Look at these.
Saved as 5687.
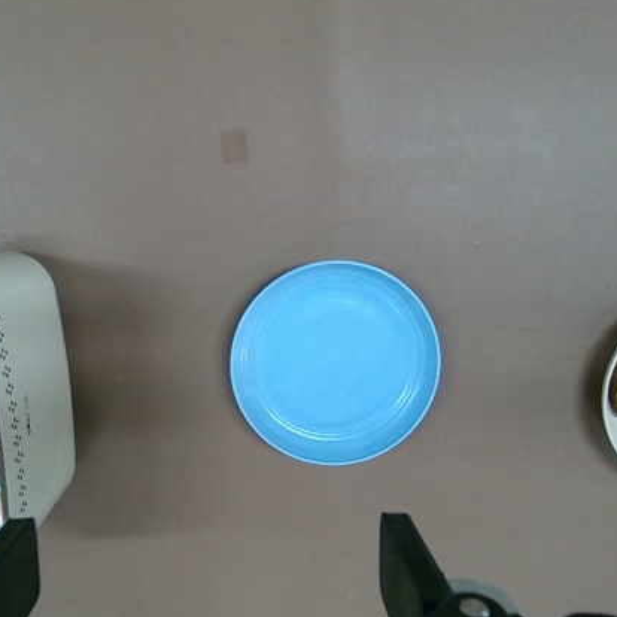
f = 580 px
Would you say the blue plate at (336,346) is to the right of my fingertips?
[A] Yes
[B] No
A
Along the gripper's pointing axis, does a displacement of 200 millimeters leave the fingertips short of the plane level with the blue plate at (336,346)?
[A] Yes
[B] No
A
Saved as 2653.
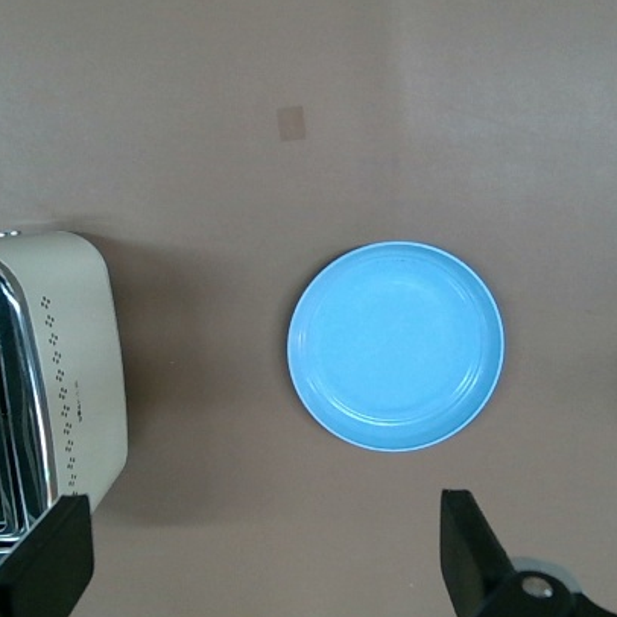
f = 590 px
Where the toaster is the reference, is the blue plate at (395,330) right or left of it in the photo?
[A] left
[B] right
B
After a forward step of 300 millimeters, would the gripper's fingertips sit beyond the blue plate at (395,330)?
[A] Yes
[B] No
B
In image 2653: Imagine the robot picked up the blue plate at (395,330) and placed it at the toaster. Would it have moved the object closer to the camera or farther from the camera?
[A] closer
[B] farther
A
